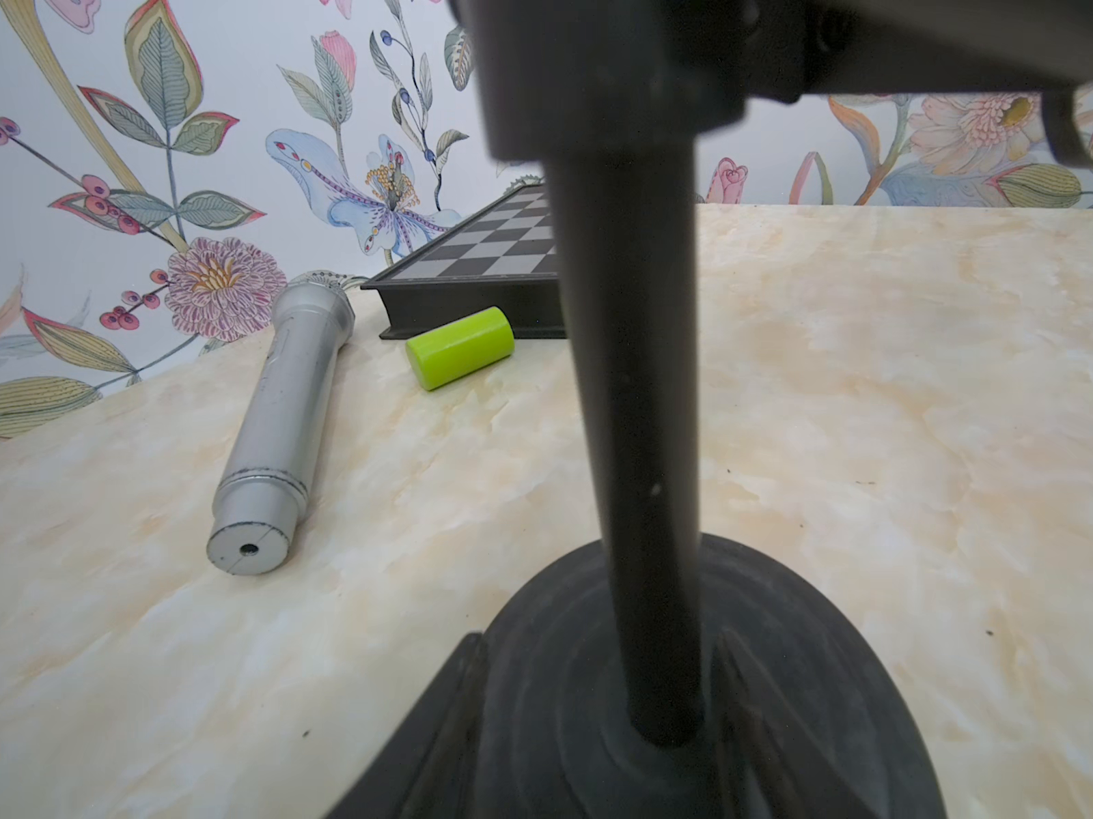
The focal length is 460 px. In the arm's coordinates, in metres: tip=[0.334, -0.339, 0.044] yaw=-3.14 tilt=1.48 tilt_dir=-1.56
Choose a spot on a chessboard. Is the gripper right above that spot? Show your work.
Chessboard: at (492, 263)
Spot straight below the gripper: (621, 754)
Offset right in the picture: about -0.080 m
Offset up in the picture: about 0.277 m
Picture right, in the arm's axes = (cos(yaw), sin(yaw)) = (cos(-3.14), sin(-3.14)) = (-1.000, -0.002)
Picture up, in the arm's axes = (-sin(yaw), cos(yaw)) = (0.002, -1.000)
Move = offset right * picture right + offset up * picture up = -0.080 * (-1.000, -0.002) + 0.277 * (0.002, -1.000) = (0.081, -0.277) m
Goal = tip + move = (0.334, -0.339) + (0.081, -0.277) = (0.415, -0.616) m
Distance to move = sqrt(0.081^2 + (-0.277)^2) = 0.289 m
Lined up (within 0.02 m)? 0.289 >= 0.02, so no
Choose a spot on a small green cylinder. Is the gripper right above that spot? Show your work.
Small green cylinder: at (464, 345)
Spot straight below the gripper: (621, 754)
Offset right in the picture: about -0.082 m
Offset up in the picture: about 0.188 m
Picture right, in the arm's axes = (cos(yaw), sin(yaw)) = (cos(-3.14), sin(-3.14)) = (-1.000, -0.002)
Picture up, in the arm's axes = (-sin(yaw), cos(yaw)) = (0.002, -1.000)
Move = offset right * picture right + offset up * picture up = -0.082 * (-1.000, -0.002) + 0.188 * (0.002, -1.000) = (0.082, -0.188) m
Goal = tip + move = (0.334, -0.339) + (0.082, -0.188) = (0.416, -0.527) m
Distance to move = sqrt(0.082^2 + (-0.188)^2) = 0.205 m
Lined up (within 0.02 m)? 0.205 >= 0.02, so no
